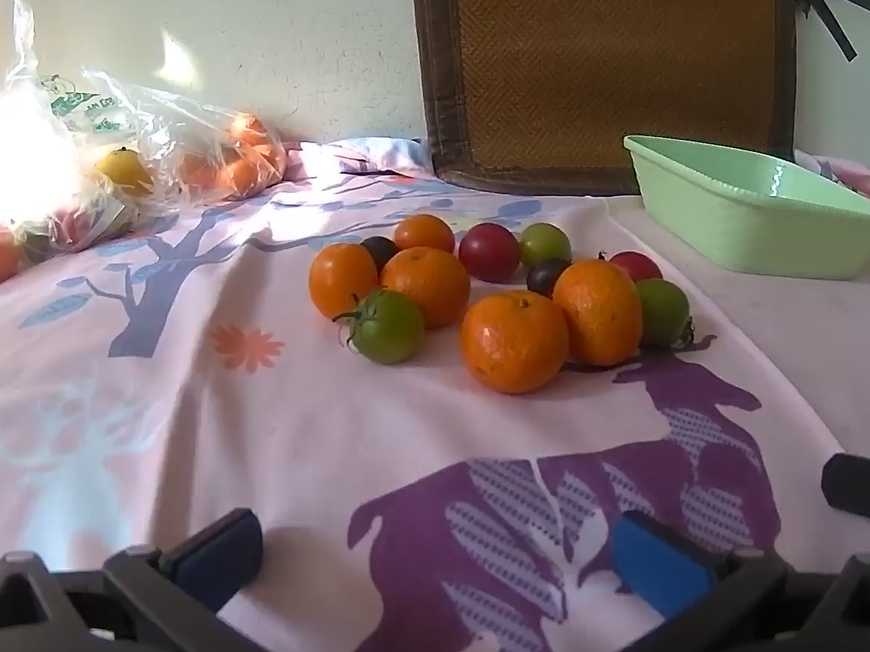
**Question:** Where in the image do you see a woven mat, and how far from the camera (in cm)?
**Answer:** (x=603, y=23), 40 cm

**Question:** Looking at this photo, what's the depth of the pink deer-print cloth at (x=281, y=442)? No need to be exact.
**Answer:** 18 cm

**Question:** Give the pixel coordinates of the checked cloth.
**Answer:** Not in frame

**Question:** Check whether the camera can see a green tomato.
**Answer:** Yes

